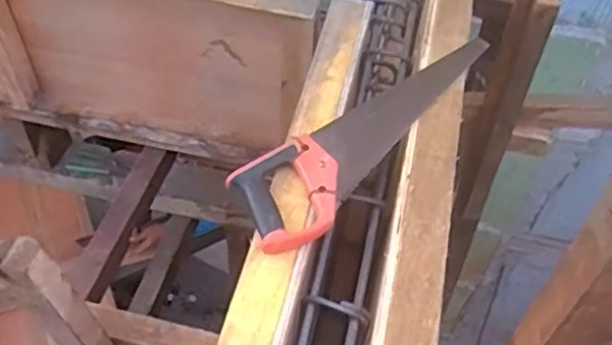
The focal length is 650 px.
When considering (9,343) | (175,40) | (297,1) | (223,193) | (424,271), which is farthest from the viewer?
(9,343)

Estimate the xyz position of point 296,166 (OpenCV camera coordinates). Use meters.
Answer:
(-0.012, -0.008, 0.809)

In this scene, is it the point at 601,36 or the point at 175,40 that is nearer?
the point at 175,40

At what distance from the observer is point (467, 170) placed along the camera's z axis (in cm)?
141.4

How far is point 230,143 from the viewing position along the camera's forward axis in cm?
133.7

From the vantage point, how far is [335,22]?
100.3 centimetres

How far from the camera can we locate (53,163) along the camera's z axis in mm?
1566

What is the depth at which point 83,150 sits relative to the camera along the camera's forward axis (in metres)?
1.578

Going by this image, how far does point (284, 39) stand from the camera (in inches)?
41.82

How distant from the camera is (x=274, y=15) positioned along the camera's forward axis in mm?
1010

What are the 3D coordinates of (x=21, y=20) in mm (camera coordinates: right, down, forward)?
(-505, -270, 1151)

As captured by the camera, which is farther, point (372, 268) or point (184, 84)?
point (184, 84)

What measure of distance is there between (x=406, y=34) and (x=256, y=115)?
33.7 centimetres

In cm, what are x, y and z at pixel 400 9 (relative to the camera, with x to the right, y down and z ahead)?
(16.0, -27.7, 110.1)

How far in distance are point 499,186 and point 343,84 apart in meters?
2.091

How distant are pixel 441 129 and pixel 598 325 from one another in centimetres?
34.4

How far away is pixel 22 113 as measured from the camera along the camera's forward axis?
4.416 feet

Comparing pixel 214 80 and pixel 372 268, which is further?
pixel 214 80

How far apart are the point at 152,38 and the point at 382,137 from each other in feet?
1.665

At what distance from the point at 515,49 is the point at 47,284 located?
0.854 metres

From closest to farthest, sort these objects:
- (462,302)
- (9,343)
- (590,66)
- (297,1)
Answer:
(297,1), (9,343), (590,66), (462,302)

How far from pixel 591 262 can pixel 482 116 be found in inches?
32.66

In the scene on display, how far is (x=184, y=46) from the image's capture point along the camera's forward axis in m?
1.152
